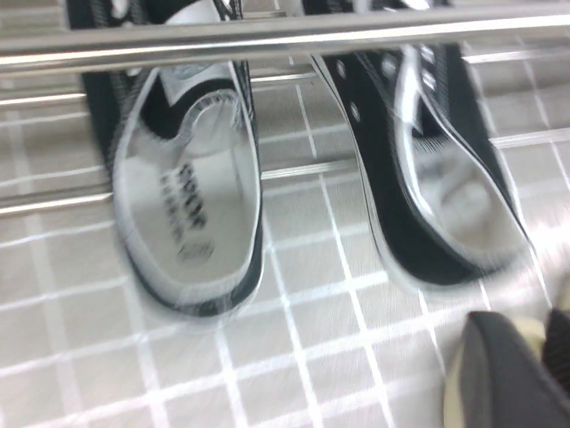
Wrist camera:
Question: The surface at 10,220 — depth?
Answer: 15.2 inches

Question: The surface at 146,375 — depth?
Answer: 14.8 inches

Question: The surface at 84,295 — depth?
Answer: 15.1 inches

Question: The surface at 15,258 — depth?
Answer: 15.0 inches

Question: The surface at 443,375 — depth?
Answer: 15.9 inches

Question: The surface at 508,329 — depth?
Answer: 4.0 inches

